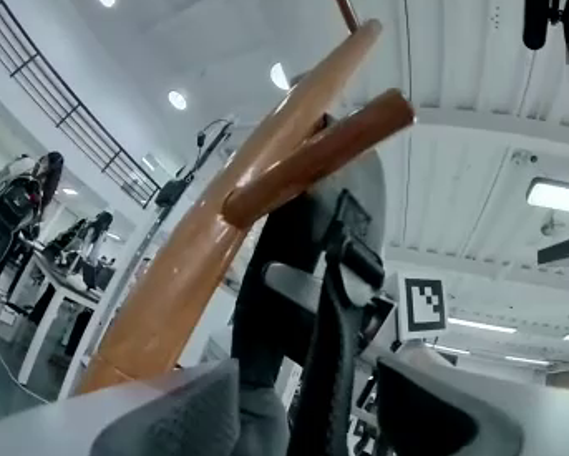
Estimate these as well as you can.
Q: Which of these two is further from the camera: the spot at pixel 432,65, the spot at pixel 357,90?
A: the spot at pixel 357,90
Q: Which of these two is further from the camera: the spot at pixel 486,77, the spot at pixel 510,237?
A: the spot at pixel 510,237
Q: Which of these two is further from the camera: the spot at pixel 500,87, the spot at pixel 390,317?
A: the spot at pixel 500,87
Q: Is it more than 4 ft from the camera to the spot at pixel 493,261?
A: yes
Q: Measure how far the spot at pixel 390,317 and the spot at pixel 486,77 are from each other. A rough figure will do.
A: about 6 ft
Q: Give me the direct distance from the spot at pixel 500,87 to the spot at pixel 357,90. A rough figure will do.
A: about 3 ft
